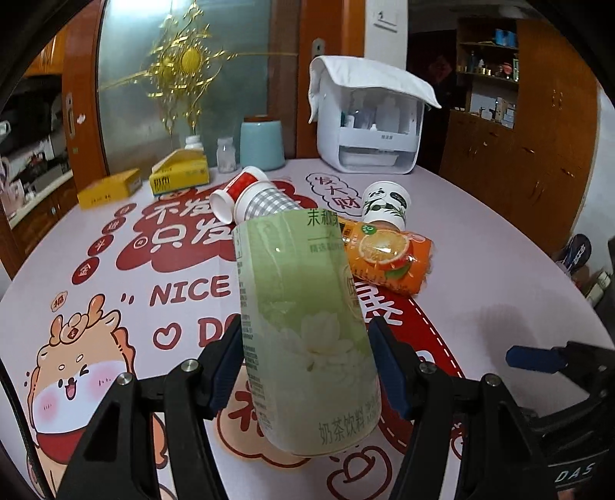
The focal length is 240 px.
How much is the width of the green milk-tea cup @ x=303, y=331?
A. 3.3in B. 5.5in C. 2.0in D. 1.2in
C.
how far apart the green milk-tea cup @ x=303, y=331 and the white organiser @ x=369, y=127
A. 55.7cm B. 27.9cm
A.
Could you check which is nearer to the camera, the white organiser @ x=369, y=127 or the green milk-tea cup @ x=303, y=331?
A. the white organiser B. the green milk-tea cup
B.
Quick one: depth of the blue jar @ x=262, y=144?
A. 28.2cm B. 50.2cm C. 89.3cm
B.
